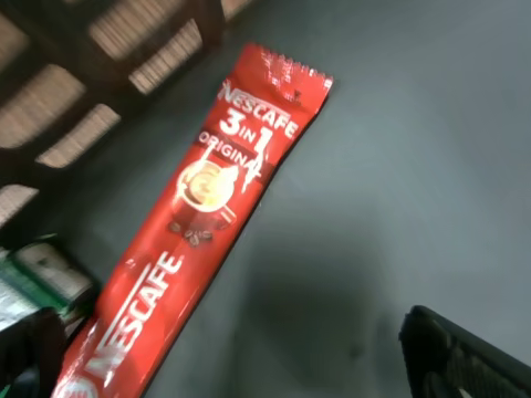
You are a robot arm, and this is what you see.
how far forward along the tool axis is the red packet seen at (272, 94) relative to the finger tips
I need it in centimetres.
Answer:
approx. 6.4 cm
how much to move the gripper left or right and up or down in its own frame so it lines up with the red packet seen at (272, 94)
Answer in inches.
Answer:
0.6 in right, 1.9 in up
